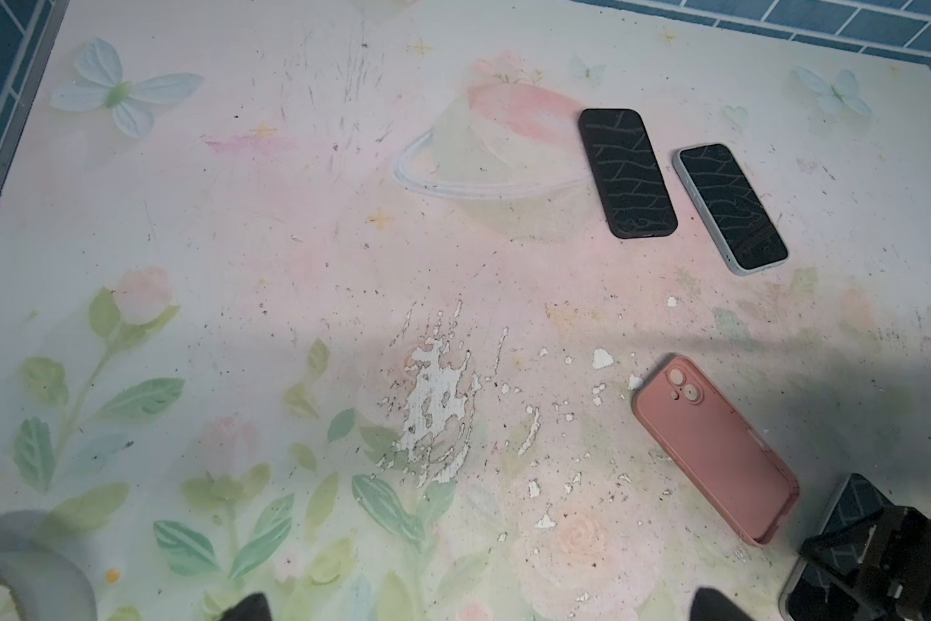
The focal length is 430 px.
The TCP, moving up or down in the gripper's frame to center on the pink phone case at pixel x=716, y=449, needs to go 14 centimetres down.
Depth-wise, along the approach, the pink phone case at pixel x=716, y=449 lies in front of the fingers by 23 centimetres.
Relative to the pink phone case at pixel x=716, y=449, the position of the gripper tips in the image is lower.
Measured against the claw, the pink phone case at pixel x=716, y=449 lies right.
